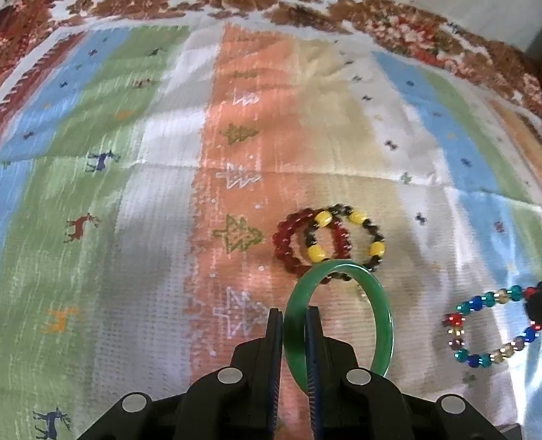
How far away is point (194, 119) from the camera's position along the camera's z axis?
1.109 ft

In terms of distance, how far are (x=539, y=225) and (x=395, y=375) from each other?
1.305 ft

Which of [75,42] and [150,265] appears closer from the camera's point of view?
[150,265]

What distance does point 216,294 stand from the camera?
0.221 metres

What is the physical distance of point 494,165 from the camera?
1.383 ft

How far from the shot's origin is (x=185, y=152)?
305 millimetres

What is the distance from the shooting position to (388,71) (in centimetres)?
53.5

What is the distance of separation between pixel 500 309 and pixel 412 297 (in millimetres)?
119

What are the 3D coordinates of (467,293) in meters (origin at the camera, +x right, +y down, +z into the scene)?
(0.199, 0.072, 0.259)

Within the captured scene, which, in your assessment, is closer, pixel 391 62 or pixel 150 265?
pixel 150 265

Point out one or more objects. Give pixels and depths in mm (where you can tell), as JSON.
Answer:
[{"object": "striped cloth", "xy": [97, 193], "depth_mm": 254}, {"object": "multicoloured bead bracelet", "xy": [490, 325]}]

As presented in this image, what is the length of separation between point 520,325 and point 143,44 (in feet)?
2.252

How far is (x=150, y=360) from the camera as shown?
0.180 meters

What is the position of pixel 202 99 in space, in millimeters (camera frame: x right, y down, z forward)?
(-89, -154, 364)

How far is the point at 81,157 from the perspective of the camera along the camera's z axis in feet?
0.905

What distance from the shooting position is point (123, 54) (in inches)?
16.41

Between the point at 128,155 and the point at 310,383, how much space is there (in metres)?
0.285

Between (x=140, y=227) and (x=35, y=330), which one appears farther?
(x=140, y=227)
